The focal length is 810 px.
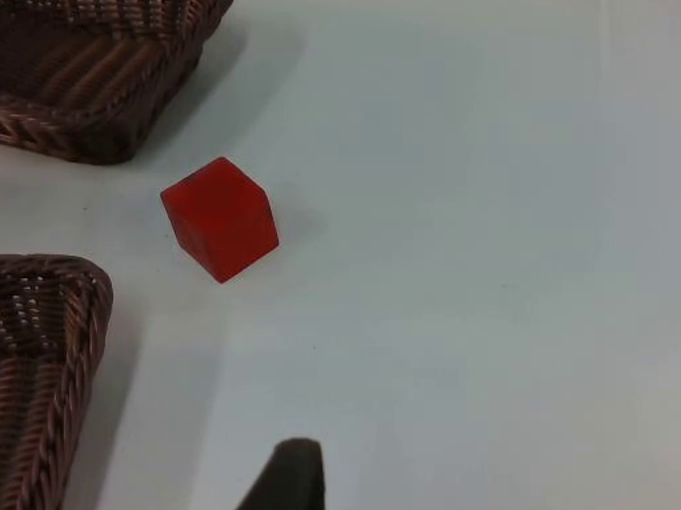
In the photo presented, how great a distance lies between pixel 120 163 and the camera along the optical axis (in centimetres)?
59.4

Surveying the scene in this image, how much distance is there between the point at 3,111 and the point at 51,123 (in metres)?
0.039

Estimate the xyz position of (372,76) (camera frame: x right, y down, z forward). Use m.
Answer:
(0.025, -0.140, 0.640)

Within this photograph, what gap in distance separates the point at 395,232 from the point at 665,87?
0.785 feet

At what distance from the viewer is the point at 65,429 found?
379mm

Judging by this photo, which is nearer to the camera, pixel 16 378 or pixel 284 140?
pixel 16 378

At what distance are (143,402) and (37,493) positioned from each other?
0.345 feet

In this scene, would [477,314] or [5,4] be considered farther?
[5,4]

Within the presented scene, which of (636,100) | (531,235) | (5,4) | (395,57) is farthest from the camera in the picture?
(5,4)

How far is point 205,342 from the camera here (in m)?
0.482

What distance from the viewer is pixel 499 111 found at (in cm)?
59.7

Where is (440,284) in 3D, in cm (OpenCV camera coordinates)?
(6.1, 1.8, 49.3)

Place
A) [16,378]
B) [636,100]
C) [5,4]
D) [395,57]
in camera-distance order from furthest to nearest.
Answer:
[5,4]
[395,57]
[636,100]
[16,378]

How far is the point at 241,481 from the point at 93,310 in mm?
116

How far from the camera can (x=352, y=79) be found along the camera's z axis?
2.100 feet

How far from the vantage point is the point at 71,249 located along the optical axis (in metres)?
0.545

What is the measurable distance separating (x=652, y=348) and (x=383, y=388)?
0.151 meters

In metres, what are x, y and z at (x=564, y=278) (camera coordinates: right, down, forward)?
(0.135, 0.014, 0.487)

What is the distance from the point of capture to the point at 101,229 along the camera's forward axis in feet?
1.822

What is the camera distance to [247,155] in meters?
0.592

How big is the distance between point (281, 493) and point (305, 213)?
0.455 meters

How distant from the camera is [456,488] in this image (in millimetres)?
405
